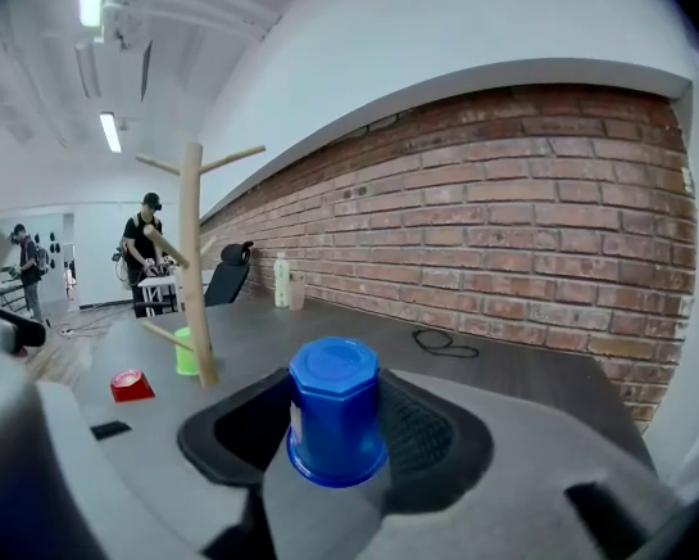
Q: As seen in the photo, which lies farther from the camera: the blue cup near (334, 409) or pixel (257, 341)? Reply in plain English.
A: Pixel (257, 341) is the more distant one.
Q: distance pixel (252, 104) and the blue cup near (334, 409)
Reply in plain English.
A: Approximately 1634 mm.
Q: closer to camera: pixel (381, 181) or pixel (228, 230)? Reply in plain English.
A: Closer: pixel (381, 181)
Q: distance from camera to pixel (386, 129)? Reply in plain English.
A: Approximately 574 mm.
